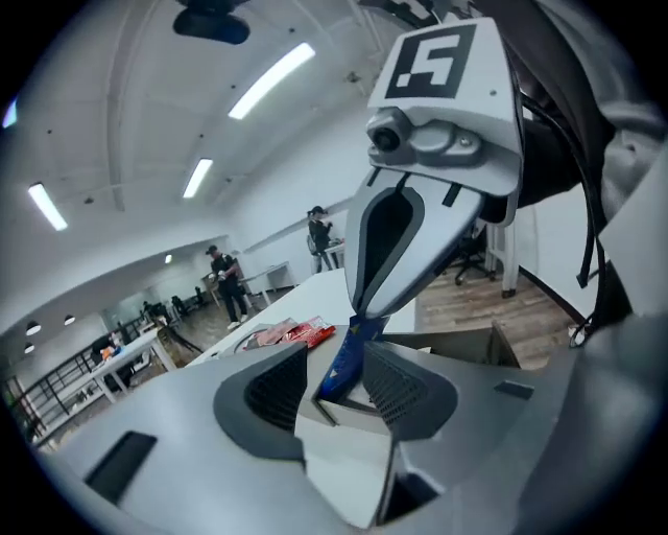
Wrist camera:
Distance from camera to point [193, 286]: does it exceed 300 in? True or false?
False

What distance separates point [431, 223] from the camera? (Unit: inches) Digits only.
3.7

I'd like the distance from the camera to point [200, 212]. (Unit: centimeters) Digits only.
336.8

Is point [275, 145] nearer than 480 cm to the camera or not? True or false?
True

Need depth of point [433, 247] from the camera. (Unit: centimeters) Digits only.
9.0

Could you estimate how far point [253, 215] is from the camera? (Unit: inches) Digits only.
141.3

